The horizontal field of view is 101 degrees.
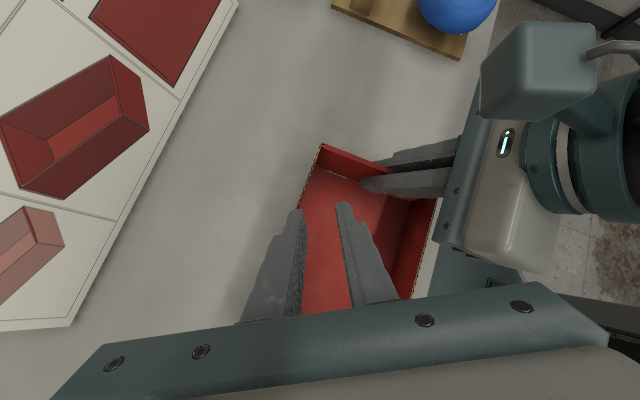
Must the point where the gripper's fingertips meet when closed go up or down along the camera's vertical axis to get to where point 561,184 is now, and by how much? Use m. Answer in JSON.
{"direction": "up", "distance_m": 0.023}

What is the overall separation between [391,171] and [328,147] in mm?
69

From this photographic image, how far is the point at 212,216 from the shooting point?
302 millimetres

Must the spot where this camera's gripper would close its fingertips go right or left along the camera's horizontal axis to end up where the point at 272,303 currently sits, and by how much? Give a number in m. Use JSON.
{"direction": "left", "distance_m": 0.019}

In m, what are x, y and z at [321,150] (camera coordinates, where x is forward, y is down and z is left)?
(0.279, -0.053, -0.002)

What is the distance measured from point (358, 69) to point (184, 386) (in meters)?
0.382

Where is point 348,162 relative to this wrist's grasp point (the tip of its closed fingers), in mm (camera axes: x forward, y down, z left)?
(69, -55, -29)

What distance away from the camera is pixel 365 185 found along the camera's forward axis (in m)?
0.293

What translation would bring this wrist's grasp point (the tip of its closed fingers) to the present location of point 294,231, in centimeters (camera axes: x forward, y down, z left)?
(-4.4, 0.4, 1.7)

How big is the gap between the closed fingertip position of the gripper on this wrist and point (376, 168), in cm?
9.6

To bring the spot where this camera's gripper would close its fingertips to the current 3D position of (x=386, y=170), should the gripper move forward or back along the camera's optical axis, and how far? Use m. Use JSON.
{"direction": "forward", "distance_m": 0.062}

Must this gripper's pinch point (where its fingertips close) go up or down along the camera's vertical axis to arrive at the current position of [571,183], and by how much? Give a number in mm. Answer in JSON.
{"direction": "up", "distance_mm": 23}

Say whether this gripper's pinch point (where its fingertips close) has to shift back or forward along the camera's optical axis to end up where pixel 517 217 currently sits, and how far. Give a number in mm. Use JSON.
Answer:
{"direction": "back", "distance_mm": 72}

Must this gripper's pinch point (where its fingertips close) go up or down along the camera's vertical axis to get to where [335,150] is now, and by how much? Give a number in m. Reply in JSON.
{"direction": "up", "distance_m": 0.066}

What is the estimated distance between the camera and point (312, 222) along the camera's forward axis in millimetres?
314

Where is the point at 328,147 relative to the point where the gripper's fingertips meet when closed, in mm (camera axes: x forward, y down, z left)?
(58, -69, -8)

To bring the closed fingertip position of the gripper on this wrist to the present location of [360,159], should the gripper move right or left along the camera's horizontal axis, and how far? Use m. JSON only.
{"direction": "right", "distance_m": 0.041}

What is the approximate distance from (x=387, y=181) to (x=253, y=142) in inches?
6.70

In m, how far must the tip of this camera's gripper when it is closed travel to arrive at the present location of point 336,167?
0.112

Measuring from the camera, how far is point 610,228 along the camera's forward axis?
4.472 feet
